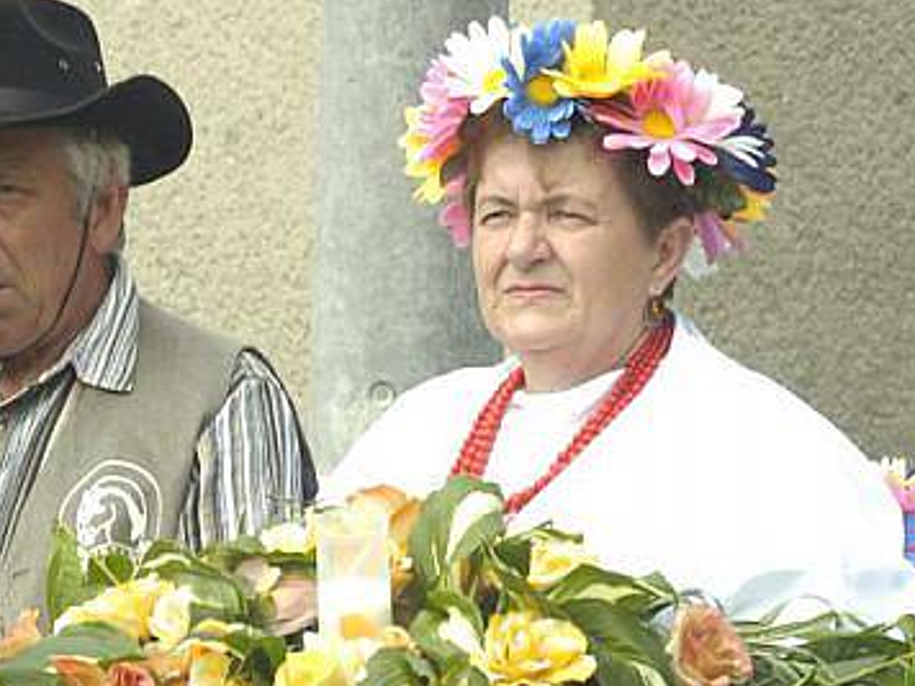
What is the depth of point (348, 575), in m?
5.984
